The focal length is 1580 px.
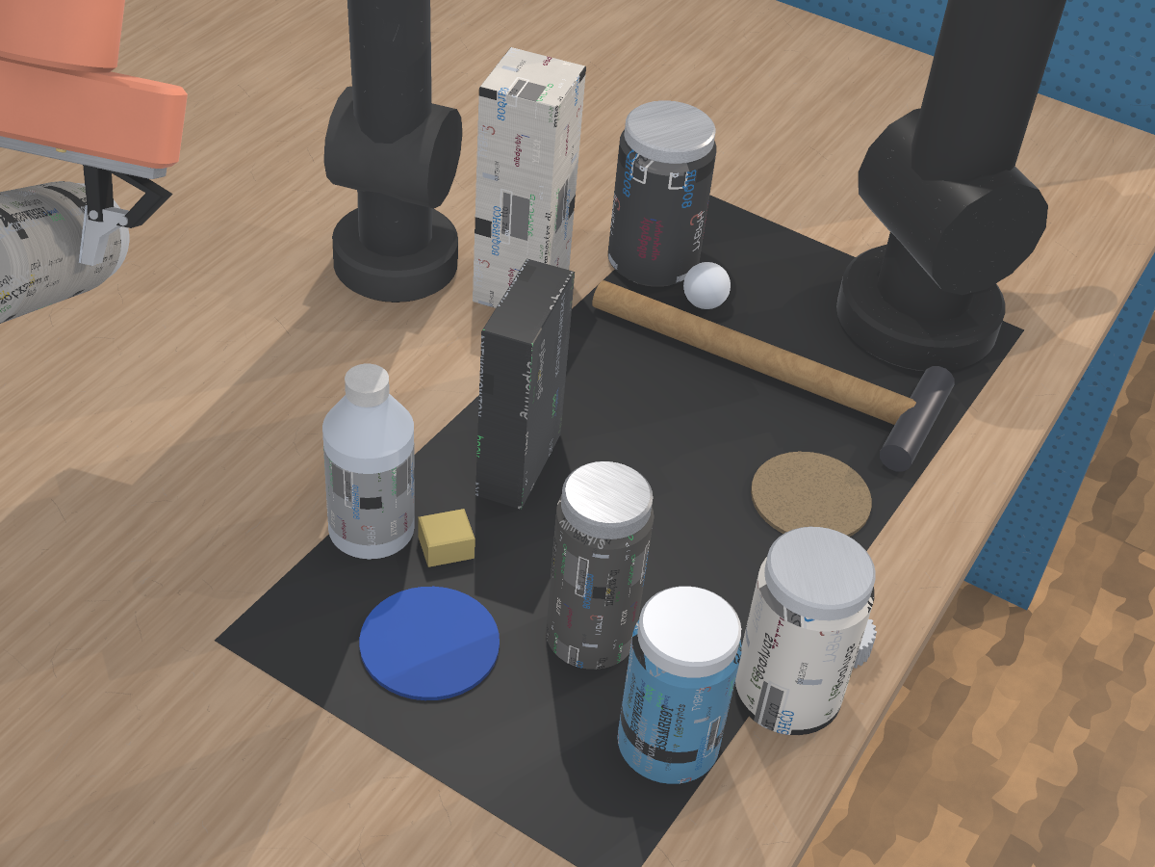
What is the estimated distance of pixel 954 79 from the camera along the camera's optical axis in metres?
1.201

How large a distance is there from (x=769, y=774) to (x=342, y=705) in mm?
290

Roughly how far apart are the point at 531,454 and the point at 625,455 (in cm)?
10.1

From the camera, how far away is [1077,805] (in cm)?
192.1

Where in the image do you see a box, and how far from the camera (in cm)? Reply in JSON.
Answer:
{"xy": [523, 381], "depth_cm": 111.5}

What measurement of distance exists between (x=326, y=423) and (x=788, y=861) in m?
0.428

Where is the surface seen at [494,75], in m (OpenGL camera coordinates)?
(-0.065, 0.281, -1.241)

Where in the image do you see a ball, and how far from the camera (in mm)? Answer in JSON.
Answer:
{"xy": [706, 285], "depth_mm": 1364}

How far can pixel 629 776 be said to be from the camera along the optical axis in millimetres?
1041

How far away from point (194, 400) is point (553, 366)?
0.305m

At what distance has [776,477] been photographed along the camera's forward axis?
1.244 meters

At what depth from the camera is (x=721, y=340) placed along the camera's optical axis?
133.1 centimetres

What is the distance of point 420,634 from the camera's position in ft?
3.637

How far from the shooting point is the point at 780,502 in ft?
4.019

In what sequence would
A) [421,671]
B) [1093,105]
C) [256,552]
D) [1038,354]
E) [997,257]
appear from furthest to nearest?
[1093,105]
[1038,354]
[997,257]
[256,552]
[421,671]

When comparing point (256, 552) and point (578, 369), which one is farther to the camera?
point (578, 369)

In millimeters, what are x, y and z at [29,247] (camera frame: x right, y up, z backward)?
(-256, 87, -739)

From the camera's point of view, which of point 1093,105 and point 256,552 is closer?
point 256,552

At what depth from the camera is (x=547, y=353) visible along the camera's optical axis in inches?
44.86
